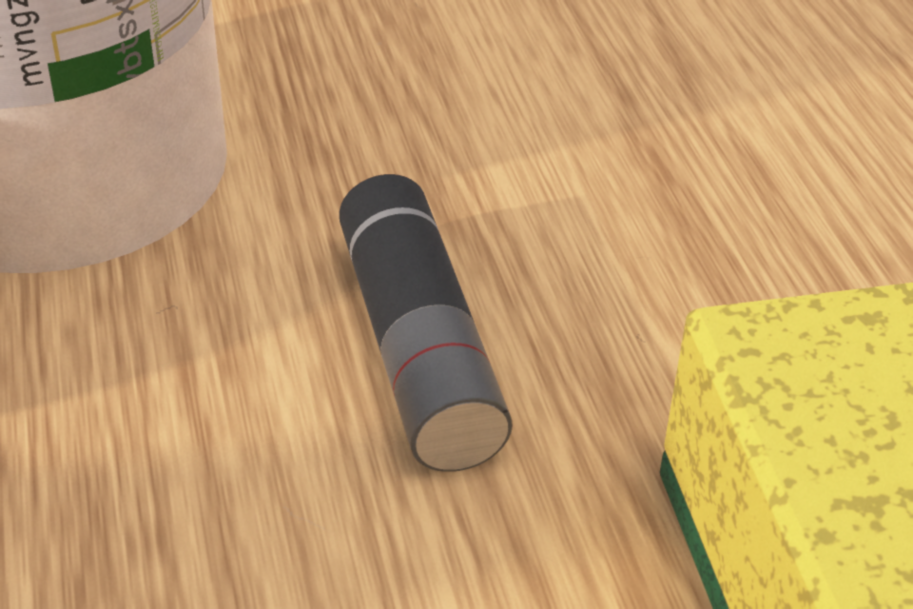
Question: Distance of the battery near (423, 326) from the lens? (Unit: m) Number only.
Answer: 0.263

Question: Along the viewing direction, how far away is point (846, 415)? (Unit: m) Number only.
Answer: 0.219

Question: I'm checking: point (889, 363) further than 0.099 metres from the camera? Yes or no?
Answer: Yes.

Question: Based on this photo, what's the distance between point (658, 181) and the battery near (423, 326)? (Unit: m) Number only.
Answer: 0.087

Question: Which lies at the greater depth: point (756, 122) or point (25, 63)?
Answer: point (756, 122)

